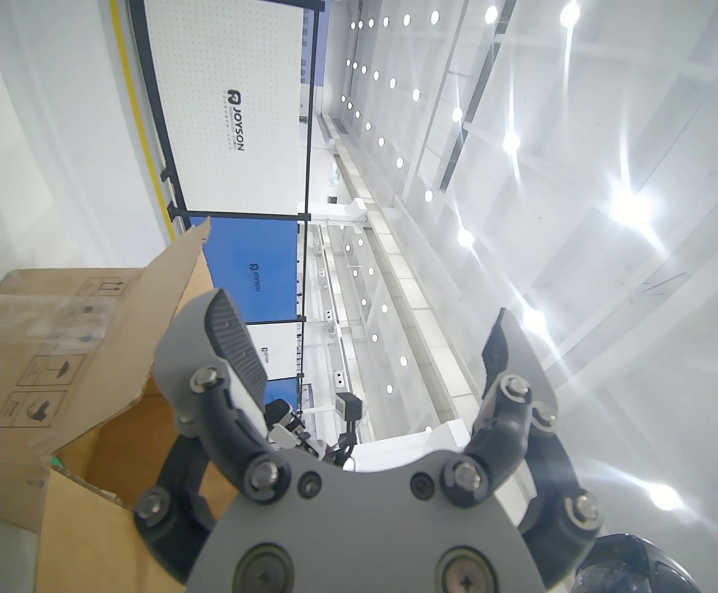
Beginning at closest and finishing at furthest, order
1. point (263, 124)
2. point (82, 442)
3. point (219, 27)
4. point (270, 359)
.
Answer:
point (82, 442) < point (219, 27) < point (263, 124) < point (270, 359)

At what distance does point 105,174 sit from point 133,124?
51.9cm

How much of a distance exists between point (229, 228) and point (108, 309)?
244.3 centimetres

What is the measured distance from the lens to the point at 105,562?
0.20 meters

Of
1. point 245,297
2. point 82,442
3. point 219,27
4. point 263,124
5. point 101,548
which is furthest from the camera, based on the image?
point 245,297

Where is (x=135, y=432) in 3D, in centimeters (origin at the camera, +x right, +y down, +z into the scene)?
(-40.6, 23.9, 44.7)

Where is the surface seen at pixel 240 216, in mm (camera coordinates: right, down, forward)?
(-1117, -715, 2363)

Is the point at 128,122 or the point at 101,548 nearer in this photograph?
the point at 101,548

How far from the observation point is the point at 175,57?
5.135 feet

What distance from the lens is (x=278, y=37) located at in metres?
1.61

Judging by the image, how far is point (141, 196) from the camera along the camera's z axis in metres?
1.75

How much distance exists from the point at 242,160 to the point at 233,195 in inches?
11.99

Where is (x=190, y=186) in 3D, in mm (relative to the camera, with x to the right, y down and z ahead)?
(-1420, -889, 2113)

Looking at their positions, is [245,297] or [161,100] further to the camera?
[245,297]

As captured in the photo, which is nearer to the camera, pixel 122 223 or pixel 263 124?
pixel 122 223

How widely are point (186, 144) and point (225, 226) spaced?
69.1cm

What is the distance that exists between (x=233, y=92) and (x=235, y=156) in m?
0.43

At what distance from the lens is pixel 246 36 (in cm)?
157.6

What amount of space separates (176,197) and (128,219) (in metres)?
0.64

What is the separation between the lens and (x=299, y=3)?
1.51 meters

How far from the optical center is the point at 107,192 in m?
1.39

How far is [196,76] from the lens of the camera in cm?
165.8

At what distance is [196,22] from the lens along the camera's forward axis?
147.0 centimetres
